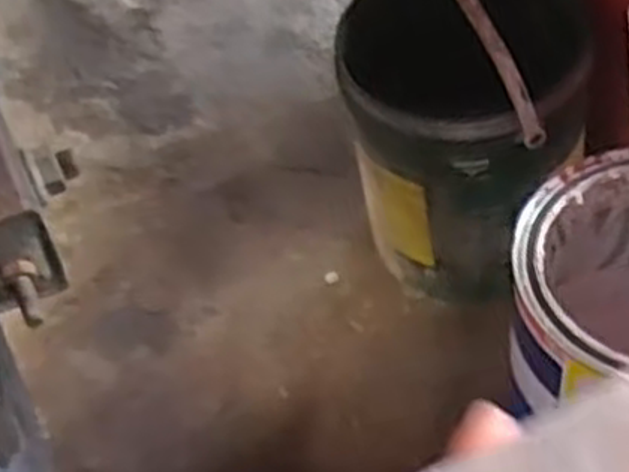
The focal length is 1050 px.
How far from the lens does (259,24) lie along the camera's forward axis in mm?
1054

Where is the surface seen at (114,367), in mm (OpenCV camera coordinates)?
(-150, 99, 813)

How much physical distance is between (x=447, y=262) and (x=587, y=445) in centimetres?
48.1

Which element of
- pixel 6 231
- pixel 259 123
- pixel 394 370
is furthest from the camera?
pixel 259 123

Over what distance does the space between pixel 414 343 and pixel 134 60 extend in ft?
1.45

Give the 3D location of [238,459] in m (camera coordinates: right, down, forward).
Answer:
(-0.053, 0.157, 0.753)

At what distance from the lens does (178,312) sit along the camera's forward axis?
84.4 centimetres

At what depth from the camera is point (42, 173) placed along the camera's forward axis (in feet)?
1.48

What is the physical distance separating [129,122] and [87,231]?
12.8 cm

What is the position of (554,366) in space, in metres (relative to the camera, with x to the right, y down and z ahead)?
(0.127, 0.069, 0.550)

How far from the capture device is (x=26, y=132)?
991 mm

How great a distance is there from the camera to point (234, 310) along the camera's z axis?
33.05 inches

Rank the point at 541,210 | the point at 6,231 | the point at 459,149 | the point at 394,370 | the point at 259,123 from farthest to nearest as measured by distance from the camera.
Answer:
the point at 259,123 → the point at 394,370 → the point at 459,149 → the point at 541,210 → the point at 6,231

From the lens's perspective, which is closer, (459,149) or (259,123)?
(459,149)

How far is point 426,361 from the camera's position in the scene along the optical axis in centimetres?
76.3

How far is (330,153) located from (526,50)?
21.6cm

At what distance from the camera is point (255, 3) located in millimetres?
1074

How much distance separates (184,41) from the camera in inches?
41.48

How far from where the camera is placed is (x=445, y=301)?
79.2 cm

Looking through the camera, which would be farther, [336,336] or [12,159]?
[336,336]

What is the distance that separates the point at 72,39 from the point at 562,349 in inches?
27.85

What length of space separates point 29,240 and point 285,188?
48.9 cm

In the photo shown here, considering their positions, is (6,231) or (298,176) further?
(298,176)
